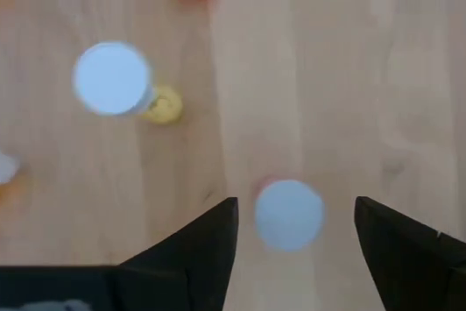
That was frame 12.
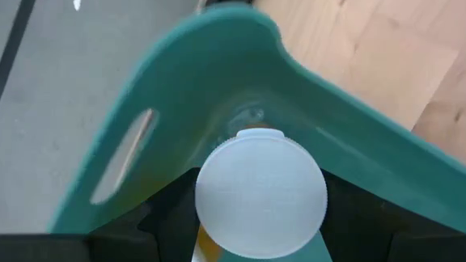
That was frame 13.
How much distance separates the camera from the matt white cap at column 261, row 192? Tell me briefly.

Roughly 85 millimeters.

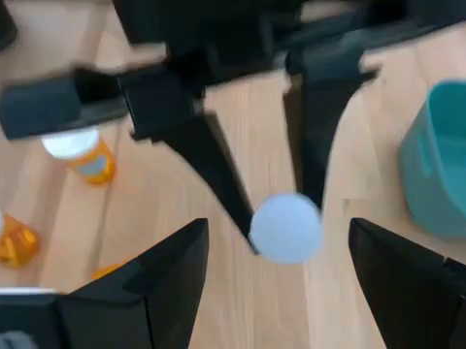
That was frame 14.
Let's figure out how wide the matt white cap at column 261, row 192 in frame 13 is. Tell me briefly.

I'd say 43 millimeters.

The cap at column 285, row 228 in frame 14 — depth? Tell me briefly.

Around 117 millimeters.

